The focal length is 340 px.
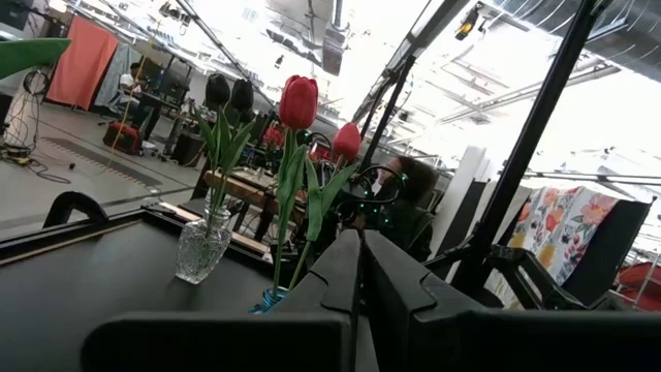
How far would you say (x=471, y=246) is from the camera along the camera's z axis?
765 mm

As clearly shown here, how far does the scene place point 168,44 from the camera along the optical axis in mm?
5382

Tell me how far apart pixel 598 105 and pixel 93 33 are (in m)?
6.92

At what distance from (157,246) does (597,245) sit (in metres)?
2.88

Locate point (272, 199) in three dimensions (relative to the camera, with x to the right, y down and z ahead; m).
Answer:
(-0.316, 0.058, 1.755)

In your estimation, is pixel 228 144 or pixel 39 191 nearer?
pixel 228 144

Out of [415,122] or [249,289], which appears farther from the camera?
[415,122]

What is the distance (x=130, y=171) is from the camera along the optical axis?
13.352ft

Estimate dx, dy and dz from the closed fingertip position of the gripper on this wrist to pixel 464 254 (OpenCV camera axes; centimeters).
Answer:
(29.0, 13.1, 65.2)

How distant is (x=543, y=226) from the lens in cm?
293.6

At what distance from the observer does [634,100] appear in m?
3.18

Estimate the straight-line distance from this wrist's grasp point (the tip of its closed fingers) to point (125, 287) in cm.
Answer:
48.9

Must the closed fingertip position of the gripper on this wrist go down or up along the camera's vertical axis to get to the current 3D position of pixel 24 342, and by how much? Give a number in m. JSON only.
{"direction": "down", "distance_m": 0.131}

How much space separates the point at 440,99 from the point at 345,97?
1475 millimetres

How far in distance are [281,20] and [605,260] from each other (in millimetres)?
5011

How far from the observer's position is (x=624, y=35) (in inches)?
88.12

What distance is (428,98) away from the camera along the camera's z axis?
16.962 ft

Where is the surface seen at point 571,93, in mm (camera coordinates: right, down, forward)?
(2493, -994, 3453)

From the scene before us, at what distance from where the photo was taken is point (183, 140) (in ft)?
18.18

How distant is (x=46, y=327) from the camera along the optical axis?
351 millimetres

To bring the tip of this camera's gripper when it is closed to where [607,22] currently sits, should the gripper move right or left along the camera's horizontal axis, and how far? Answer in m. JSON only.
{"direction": "right", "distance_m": 1.810}

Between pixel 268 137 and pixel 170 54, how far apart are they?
4.11 metres

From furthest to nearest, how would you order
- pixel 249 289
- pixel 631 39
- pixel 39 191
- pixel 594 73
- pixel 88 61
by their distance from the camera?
1. pixel 88 61
2. pixel 594 73
3. pixel 39 191
4. pixel 631 39
5. pixel 249 289

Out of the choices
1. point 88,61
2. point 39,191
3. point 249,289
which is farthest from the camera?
point 88,61

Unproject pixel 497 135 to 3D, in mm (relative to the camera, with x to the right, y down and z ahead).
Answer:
(2320, -746, 4692)

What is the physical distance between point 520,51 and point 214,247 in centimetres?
398.1

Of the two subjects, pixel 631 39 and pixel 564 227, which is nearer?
pixel 631 39
